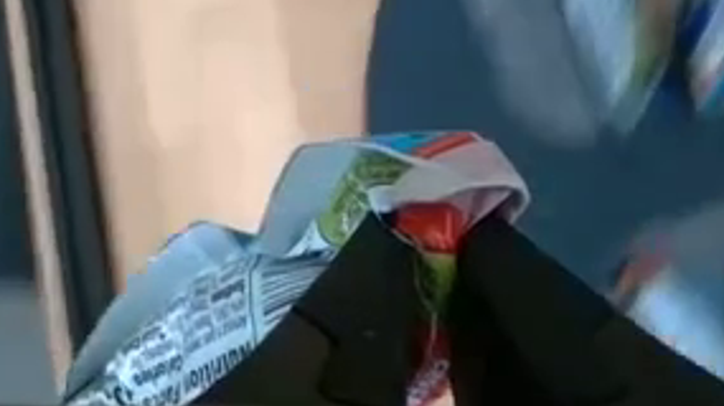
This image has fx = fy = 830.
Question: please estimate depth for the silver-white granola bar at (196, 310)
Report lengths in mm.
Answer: 123 millimeters

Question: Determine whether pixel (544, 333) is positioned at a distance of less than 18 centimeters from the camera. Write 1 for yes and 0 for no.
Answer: 1

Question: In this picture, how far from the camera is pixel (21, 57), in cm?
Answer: 38.7 centimeters

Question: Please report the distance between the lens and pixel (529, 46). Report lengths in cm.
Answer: 36.1 centimeters

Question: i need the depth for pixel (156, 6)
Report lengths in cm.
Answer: 37.8 centimeters

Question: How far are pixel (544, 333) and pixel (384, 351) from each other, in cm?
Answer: 1.4 centimeters

